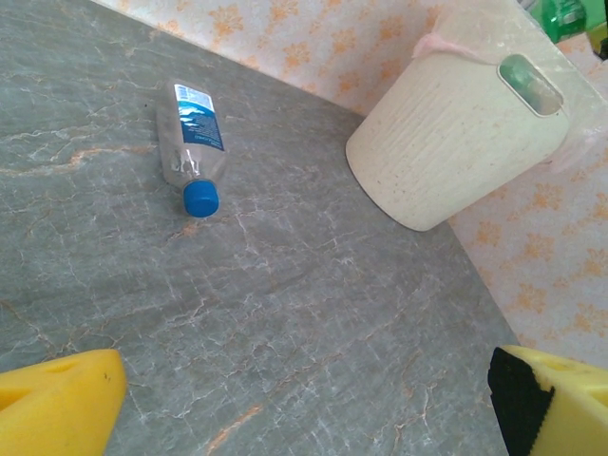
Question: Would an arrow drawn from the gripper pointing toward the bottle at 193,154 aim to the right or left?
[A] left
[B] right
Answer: A

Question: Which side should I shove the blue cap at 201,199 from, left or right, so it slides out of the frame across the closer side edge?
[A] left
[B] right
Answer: B

